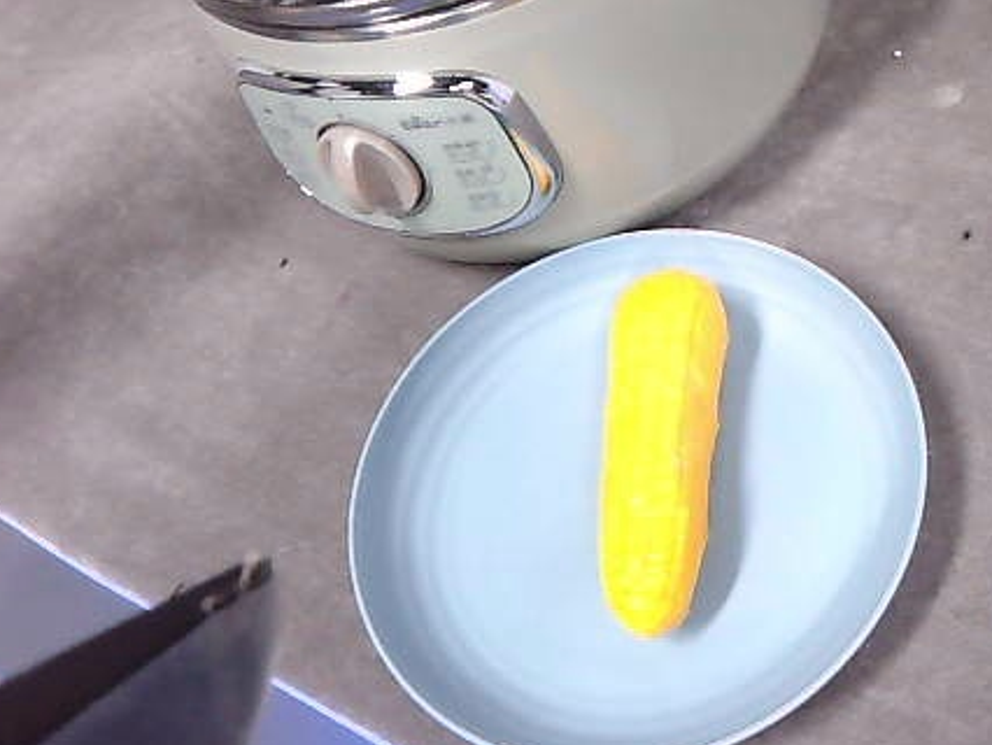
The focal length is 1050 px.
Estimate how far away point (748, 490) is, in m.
0.365
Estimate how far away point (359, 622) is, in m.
0.382
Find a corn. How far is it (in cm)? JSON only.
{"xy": [667, 345], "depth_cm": 36.3}
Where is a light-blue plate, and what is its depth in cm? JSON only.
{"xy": [480, 466], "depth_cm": 39.8}
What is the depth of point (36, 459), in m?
0.464
